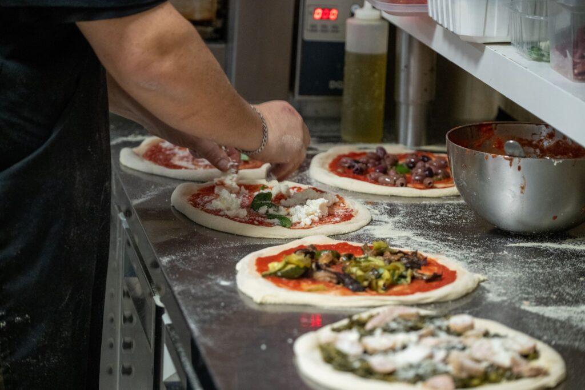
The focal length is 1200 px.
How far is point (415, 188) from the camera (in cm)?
200.7
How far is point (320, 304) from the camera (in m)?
1.50
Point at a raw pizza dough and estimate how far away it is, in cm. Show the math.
Location: (321, 298)
Opposite edges: (236, 277), (474, 288)
Apparent size = √((474 - 236)² + (288 - 277)²) = 238 px
Real size ≈ 30.3 cm
Distance = focal length × real size / apparent size = 1200 × 30.3 / 238 = 152.8 cm
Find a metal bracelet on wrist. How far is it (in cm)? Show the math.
Location: (263, 136)
Opposite edges: (252, 155), (263, 115)
Apparent size = √((263 - 252)² + (155 - 115)²) = 41 px
Real size ≈ 5.8 cm
Distance = focal length × real size / apparent size = 1200 × 5.8 / 41 = 169.8 cm
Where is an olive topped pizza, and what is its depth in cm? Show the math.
Location: (350, 274)
Opposite edges: (238, 271), (482, 278)
Apparent size = √((482 - 238)² + (278 - 271)²) = 244 px
Real size ≈ 31.7 cm
Distance = focal length × real size / apparent size = 1200 × 31.7 / 244 = 155.9 cm
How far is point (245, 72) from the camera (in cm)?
240.9
